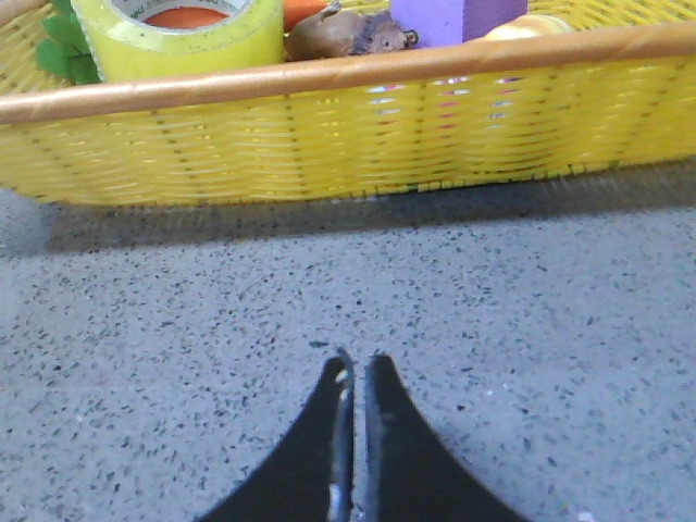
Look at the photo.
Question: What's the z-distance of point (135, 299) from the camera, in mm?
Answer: About 203 millimetres from the camera.

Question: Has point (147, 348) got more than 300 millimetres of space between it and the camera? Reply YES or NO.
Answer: NO

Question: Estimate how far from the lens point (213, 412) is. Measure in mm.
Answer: That's 162 millimetres.

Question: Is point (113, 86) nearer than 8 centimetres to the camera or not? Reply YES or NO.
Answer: NO

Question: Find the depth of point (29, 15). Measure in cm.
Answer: Somewhere near 30.9 centimetres.

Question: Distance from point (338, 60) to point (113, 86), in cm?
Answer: Just about 7.2 centimetres.

